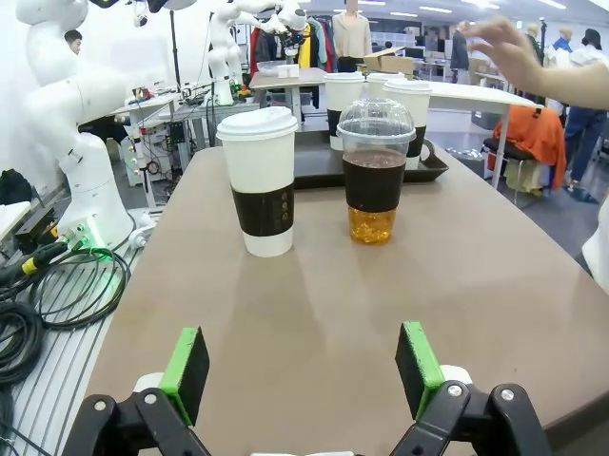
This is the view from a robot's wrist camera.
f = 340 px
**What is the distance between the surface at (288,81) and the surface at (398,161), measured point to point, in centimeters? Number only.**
202.9

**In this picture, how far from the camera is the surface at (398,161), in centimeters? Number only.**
36.7

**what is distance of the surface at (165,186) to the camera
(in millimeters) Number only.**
2886

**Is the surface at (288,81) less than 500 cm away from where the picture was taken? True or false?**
True

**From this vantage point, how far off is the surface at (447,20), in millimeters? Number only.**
5147

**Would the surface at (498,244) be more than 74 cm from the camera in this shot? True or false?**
False

